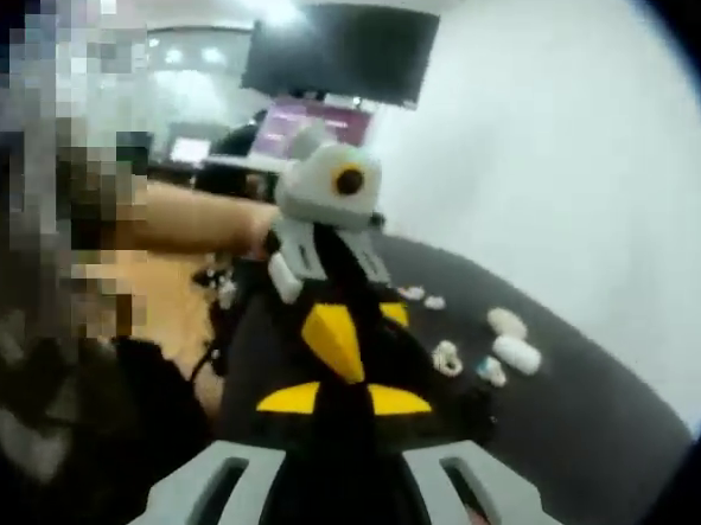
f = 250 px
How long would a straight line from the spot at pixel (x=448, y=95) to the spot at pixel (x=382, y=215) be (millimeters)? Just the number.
739
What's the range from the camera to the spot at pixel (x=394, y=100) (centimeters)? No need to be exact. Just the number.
56
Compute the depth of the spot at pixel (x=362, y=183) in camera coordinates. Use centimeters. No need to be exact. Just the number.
18
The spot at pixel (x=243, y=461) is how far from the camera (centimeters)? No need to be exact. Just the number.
5
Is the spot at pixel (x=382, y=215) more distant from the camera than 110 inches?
No.
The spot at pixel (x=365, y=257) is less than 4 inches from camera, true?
No.
